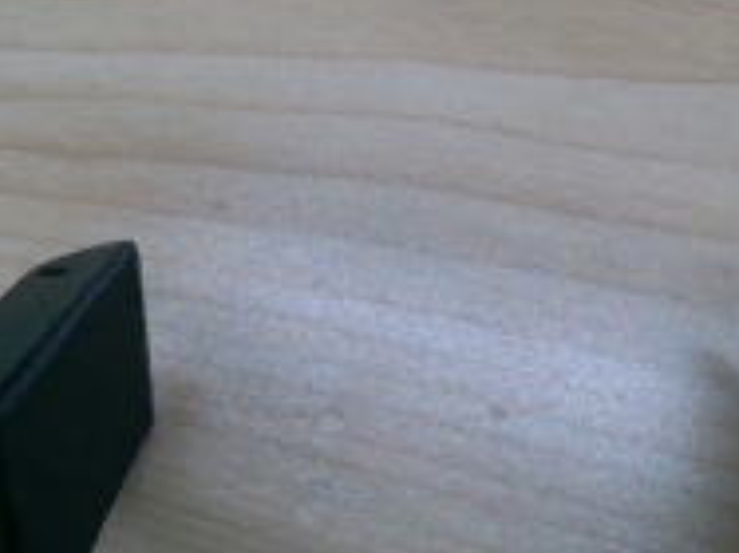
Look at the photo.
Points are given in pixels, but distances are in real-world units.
Measured point to point, point (456, 5) and point (610, 424) are 6.9cm apart.
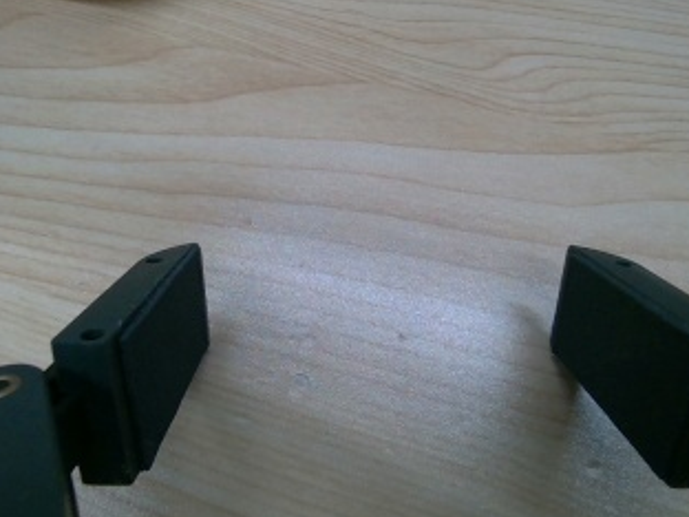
Measured point to point, point (365, 60) and point (409, 215) are 5.5cm apart.
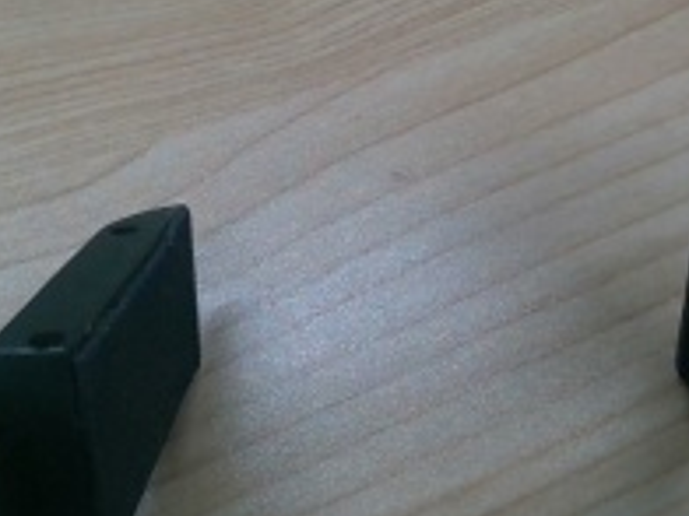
Measured point to point, point (230, 331) and point (581, 401) are 5.0cm apart.
